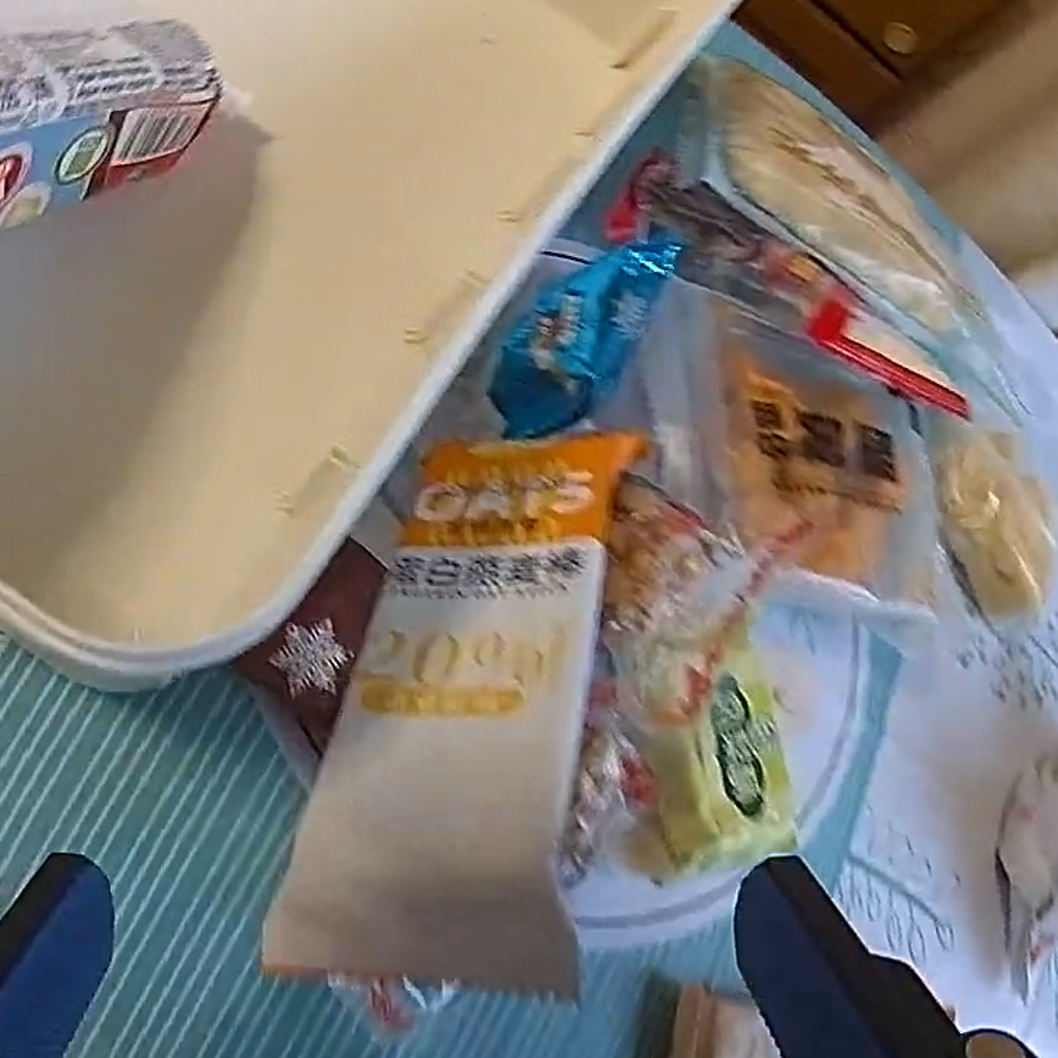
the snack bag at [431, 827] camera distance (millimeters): 140
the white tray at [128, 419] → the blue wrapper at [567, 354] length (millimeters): 103
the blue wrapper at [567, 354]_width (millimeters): 27
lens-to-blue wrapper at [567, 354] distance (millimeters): 195
